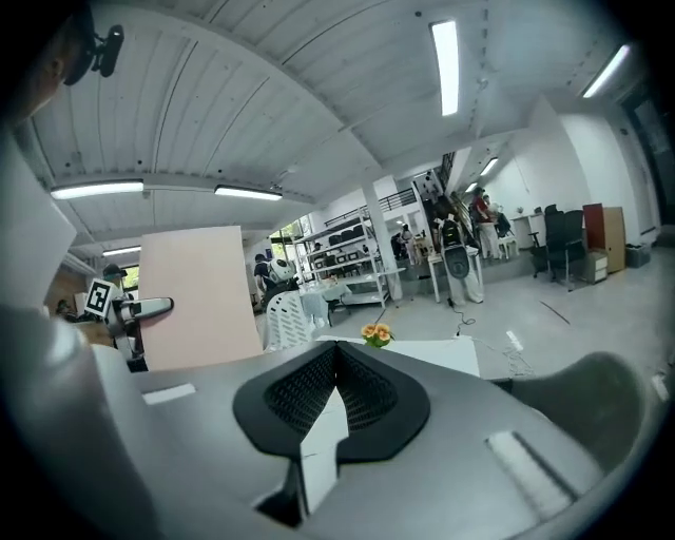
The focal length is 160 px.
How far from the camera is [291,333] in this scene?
0.54 m

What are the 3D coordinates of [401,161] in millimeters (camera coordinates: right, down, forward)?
(1276, -2087, 2780)

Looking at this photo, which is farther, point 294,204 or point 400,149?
point 294,204

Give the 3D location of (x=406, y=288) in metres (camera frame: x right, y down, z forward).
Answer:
(1.465, 0.502, 3.247)

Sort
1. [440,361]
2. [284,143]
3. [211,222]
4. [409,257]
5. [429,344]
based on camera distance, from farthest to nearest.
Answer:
[409,257], [211,222], [284,143], [429,344], [440,361]

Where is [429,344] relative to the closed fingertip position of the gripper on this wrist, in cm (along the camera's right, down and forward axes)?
(34.4, 23.9, 40.0)

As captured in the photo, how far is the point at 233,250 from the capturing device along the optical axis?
1.075 feet

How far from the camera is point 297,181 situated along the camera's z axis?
3021mm

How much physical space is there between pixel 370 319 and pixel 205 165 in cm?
351.8

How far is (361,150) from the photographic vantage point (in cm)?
217.9

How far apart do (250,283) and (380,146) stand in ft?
18.24

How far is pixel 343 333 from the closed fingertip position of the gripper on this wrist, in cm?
248.7

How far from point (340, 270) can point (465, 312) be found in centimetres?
345.5

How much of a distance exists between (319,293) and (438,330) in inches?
73.73

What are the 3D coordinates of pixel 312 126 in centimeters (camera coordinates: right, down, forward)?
(-33.1, -181.3, 168.1)

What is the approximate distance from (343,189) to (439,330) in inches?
132.73

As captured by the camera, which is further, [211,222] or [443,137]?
[211,222]

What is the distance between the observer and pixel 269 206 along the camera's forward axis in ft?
12.32

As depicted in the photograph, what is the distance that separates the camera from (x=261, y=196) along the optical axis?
2.45 meters

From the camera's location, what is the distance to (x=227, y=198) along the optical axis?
273.1 centimetres

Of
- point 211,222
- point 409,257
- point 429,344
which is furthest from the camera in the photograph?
point 409,257

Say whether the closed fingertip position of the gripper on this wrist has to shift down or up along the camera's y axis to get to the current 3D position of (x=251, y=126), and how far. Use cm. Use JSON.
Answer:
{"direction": "up", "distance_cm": 168.3}

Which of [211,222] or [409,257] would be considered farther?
[409,257]

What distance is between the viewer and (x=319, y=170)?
110.55 inches

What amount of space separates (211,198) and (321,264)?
278.5 centimetres

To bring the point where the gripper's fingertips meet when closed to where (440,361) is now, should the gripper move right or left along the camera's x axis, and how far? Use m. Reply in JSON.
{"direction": "right", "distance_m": 0.326}

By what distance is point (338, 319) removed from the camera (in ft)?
9.94
